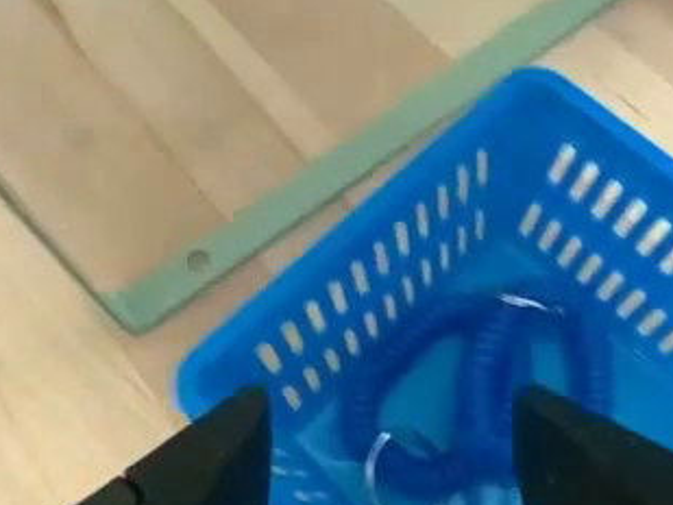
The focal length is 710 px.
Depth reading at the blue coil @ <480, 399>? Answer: 18.9 cm
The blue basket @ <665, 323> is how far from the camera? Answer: 18.2 cm
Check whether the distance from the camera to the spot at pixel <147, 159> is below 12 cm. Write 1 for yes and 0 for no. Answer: 0
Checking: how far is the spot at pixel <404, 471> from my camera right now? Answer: 18.1 cm
